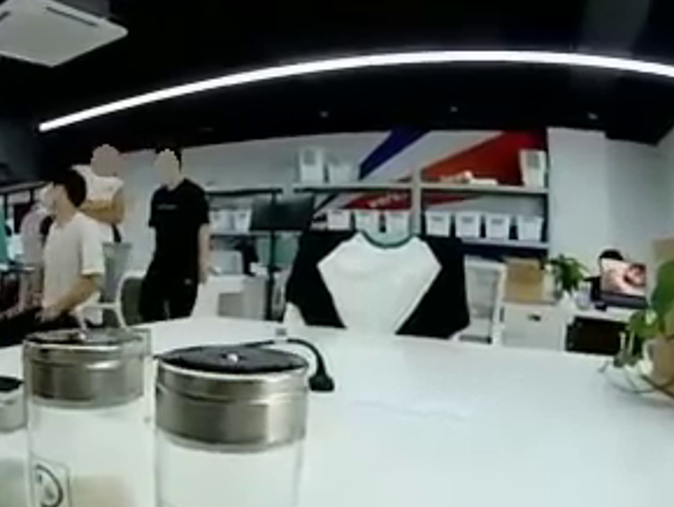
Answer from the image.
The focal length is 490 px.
Q1. Depth reading at the point at 589,133? In m, please.
A1. About 4.58 metres

Q2. Estimate the camera's range to the point at 496,145. In m, please.
A2. About 4.94 metres

Q3. Estimate the distance from the camera to the point at 63,3. In m, please.
A3. About 2.37 metres

Q4. Does the point at 263,170 or the point at 528,315 sit farther from the camera?
A4. The point at 263,170

